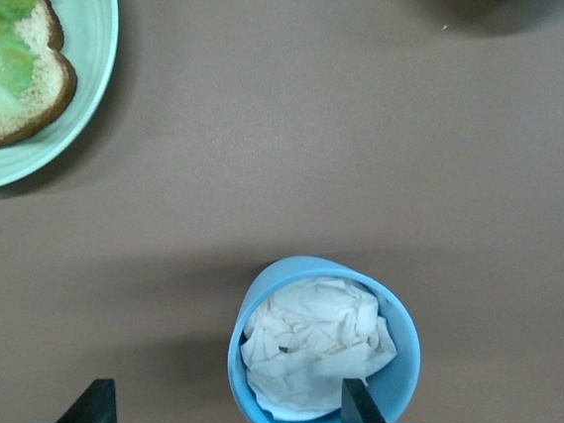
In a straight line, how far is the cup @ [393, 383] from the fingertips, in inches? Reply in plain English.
Looks like 2.9 inches.

